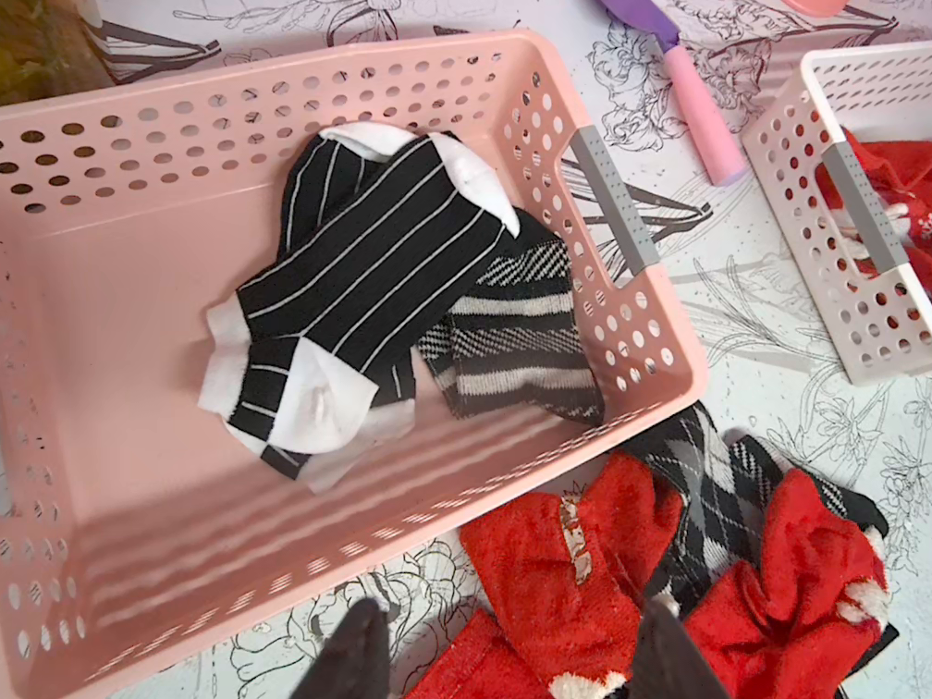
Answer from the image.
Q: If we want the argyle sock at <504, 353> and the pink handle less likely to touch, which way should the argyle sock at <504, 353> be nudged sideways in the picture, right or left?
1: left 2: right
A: 1
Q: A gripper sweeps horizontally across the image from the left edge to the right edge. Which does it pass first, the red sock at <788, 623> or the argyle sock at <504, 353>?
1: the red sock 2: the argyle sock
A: 2
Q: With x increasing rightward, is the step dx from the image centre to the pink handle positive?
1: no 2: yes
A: 2
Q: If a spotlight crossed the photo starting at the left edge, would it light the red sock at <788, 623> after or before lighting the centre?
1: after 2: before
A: 1
